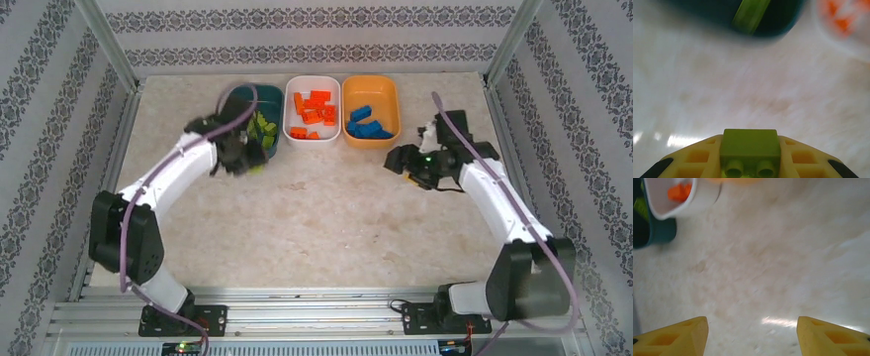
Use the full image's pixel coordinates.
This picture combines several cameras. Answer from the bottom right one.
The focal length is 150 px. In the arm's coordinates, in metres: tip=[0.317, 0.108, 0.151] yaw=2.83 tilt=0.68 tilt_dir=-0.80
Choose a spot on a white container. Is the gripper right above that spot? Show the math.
White container: at (689, 204)
Where the gripper would land: (809, 280)
Gap right in the image ≈ -0.178 m
Gap up in the image ≈ 0.118 m
Image right, in the arm's axes = (cos(yaw), sin(yaw)) = (cos(2.83), sin(2.83)) = (-0.952, 0.307)
Image up, in the arm's axes = (-sin(yaw), cos(yaw)) = (-0.307, -0.952)
Move = gap right × image right + gap up × image up = -0.178 × (-0.952, 0.307) + 0.118 × (-0.307, -0.952) = (0.133, -0.167) m
Target = tip + move = (0.317, 0.108) + (0.133, -0.167) = (0.450, -0.059) m
Length of the move = √(0.133² + (-0.167)²) = 0.213 m
Lined up (within 0.02 m)? 0.213 ≥ 0.02, so no
